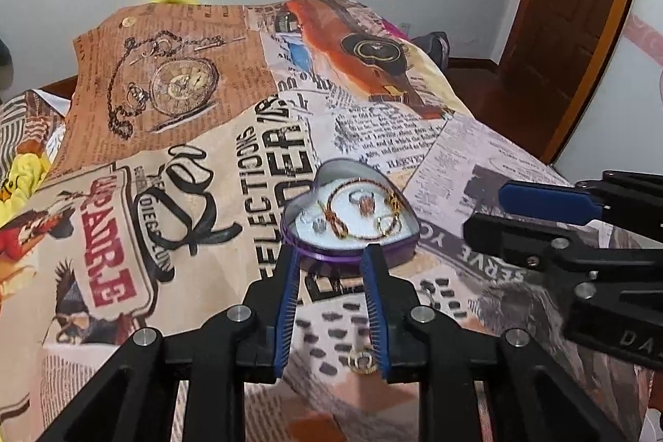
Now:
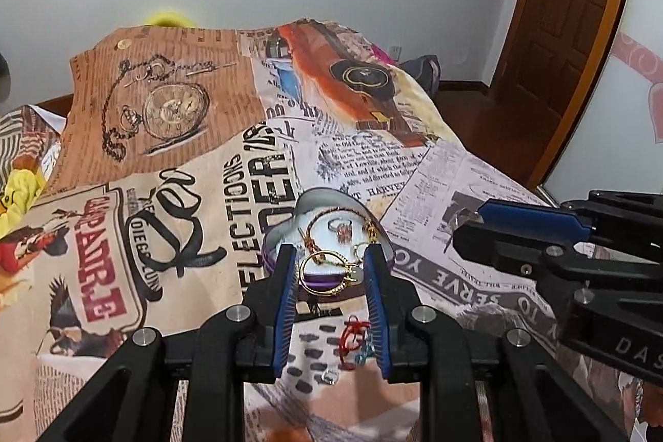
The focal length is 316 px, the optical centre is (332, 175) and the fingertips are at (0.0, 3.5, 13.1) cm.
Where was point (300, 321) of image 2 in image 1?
[322, 299]
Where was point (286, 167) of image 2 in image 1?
[302, 139]
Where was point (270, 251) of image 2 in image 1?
[290, 225]
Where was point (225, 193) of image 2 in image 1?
[239, 166]
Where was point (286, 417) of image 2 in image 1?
[309, 403]
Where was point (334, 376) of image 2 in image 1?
[360, 357]
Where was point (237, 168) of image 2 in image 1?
[250, 140]
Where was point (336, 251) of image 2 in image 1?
[359, 224]
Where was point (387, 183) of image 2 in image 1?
[407, 155]
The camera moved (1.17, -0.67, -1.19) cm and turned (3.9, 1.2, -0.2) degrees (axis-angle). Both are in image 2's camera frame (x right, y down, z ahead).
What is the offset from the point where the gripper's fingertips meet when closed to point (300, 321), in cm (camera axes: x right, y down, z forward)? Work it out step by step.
Same point in image 1: (322, 299)
Lens distortion: too large to triangulate
Depth ~ 20.7 cm
Right of the camera ~ -2.3 cm
Down from the camera ~ 10.4 cm
Offset = (right, down, depth) - fingertips = (-2.3, 10.4, 20.7) - (0.0, 3.5, 13.1) = (-2.3, 6.9, 7.6) cm
If I closed now, would that point be between the fingertips? no
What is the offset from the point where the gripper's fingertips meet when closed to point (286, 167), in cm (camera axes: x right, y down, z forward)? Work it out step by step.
Same point in image 1: (302, 139)
Lens distortion: small
Without the rotation = (302, 139) rotated by (-3.9, -1.2, 0.2) degrees = (296, 160)
Shift in x = 296 - 286 = 10 px
Pixels from centre = 296 - 332 = -36 px
Depth = (focal length * move right - pixels from centre * move ahead) / shift = (316 * 1.17 - (-36) * (-1.19)) / 10 = (369.72 - 42.84) / 10 = 326.88 / 10 = 32.7 cm
Right of the camera = (x - centre x) * depth / focal length = (286 - 332) * 32.7 / 316 = -4.8 cm
Down from the camera = (y - centre y) * depth / focal length = (167 - 175) * 32.7 / 316 = -0.8 cm
Offset = (right, down, depth) - fingertips = (-4.8, -0.8, 32.7) - (0.0, 3.5, 13.1) = (-4.8, -4.3, 19.6) cm
If I closed now, would that point be between the fingertips? no
